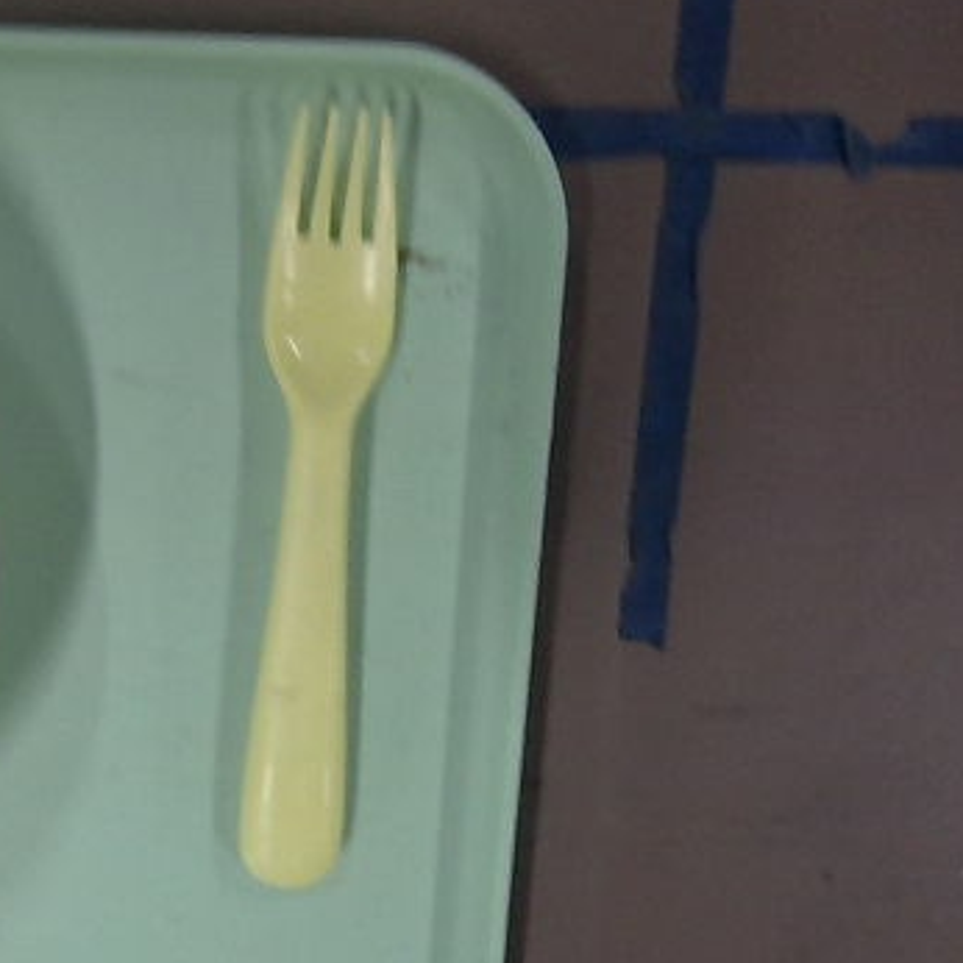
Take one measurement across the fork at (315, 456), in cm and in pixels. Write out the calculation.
Real size ≈ 15.1 cm
Endpoints: (277, 886), (343, 154)
Size in pixels = √((343 − 277)² + (886 − 154)²) = 735 px
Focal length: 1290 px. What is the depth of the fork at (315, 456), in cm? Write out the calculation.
Depth = focal length × real size ÷ size in pixels = 1290 × 15.1 ÷ 735 = 26.5 cm
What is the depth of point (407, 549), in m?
0.268
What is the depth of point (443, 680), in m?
0.275
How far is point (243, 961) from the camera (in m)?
0.290
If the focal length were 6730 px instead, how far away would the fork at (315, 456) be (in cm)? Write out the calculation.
Depth = focal length × real size ÷ size in pixels = 6730 × 15.1 ÷ 735 = 138.3 cm
